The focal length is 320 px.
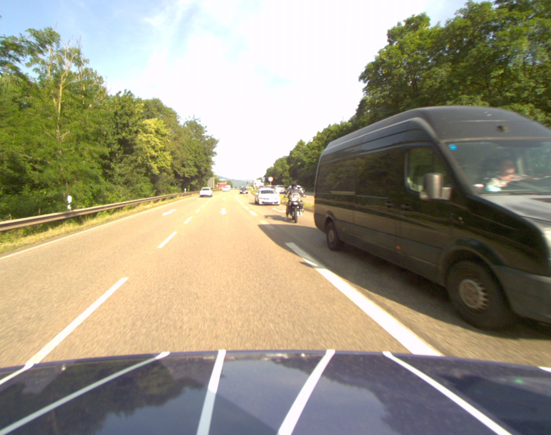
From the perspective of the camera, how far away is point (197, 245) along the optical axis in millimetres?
9321

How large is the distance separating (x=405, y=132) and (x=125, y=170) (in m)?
25.1

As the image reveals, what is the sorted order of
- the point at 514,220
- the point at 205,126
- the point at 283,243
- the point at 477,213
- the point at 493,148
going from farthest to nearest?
the point at 205,126 → the point at 283,243 → the point at 493,148 → the point at 477,213 → the point at 514,220

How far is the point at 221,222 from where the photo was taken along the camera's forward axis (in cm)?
1547

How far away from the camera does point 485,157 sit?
5296mm

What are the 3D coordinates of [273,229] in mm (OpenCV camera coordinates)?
(-209, 448, 12587)

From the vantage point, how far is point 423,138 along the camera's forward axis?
467cm

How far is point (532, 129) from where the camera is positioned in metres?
4.75

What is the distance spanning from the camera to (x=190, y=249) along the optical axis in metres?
8.80

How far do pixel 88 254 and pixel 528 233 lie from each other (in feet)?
28.4

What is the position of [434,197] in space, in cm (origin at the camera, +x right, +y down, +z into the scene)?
(176, -24, 405)

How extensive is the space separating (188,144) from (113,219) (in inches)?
1866

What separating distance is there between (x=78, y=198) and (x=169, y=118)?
1510 inches

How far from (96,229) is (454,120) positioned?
13.1m

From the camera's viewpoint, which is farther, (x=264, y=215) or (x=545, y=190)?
(x=264, y=215)

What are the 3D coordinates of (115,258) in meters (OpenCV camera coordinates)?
(-4.03, 1.04, 7.56)

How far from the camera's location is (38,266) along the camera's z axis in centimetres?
670

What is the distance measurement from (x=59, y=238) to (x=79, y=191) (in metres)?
8.91

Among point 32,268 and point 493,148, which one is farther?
point 32,268

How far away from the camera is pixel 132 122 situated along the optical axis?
24.8 metres

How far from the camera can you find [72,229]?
12180 millimetres

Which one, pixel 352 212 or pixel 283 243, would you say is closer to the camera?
pixel 352 212

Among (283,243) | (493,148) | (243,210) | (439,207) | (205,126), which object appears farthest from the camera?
(205,126)
